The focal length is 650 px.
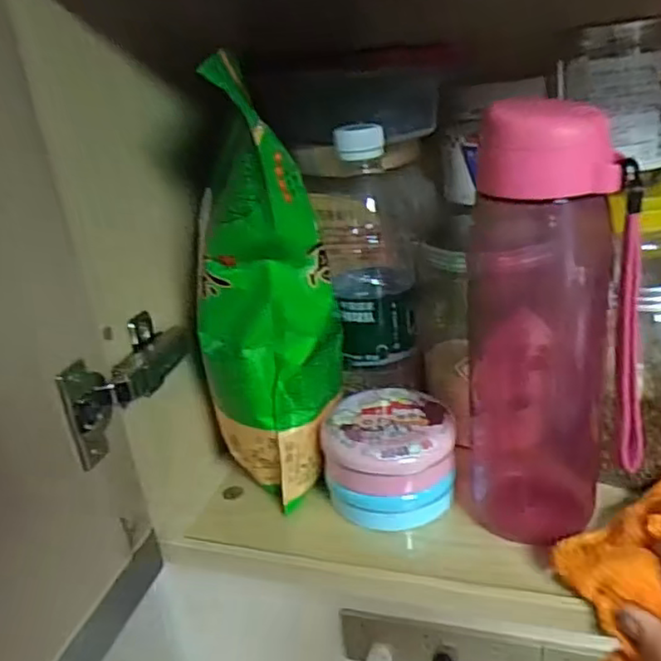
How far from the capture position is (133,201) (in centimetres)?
38.7

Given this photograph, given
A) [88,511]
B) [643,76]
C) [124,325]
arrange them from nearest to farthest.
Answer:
1. [88,511]
2. [124,325]
3. [643,76]

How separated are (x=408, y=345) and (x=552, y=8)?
11.32 inches

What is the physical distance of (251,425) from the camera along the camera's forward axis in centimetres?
41.4

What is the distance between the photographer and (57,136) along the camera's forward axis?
32.5 centimetres

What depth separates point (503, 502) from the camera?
39.4 cm

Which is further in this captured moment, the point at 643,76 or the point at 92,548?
the point at 643,76

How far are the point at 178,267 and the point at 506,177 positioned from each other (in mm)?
227

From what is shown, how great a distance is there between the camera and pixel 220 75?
31.0 cm

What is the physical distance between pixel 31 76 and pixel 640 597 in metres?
0.382

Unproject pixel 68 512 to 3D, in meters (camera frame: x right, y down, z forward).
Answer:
(-0.134, 0.093, 0.335)

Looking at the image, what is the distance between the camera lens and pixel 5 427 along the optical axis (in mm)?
300

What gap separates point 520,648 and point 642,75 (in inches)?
25.74

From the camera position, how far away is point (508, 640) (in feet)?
2.510

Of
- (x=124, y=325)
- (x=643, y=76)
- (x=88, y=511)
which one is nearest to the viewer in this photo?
(x=88, y=511)

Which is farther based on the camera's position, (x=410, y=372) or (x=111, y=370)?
(x=410, y=372)

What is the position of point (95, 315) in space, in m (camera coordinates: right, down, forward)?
(-0.129, -0.008, 0.358)

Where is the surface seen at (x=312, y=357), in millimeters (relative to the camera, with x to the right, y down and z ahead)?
(-11, 17, 404)

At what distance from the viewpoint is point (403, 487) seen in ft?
1.346

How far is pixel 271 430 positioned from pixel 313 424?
2.8cm

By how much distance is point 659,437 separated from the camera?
435mm

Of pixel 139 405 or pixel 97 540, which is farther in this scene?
pixel 139 405

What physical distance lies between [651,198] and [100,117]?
1.192 feet
